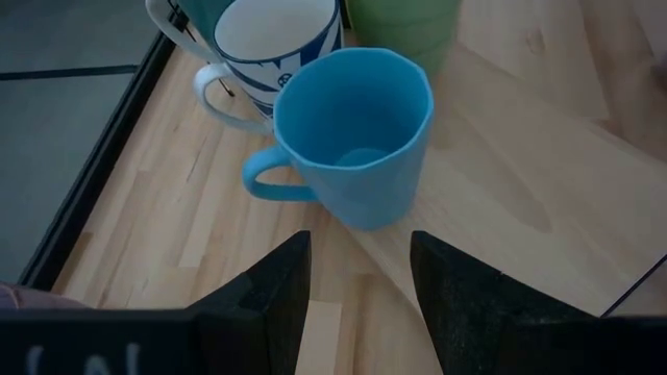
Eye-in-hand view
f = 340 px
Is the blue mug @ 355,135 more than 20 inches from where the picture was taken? Nope
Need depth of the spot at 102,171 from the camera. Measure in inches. 14.9
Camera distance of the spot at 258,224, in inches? 12.4
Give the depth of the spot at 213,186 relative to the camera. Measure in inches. 13.6
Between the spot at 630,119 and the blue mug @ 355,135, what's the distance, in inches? 9.4
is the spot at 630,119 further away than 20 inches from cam Nope
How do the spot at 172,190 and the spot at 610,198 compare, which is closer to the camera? spot at 610,198
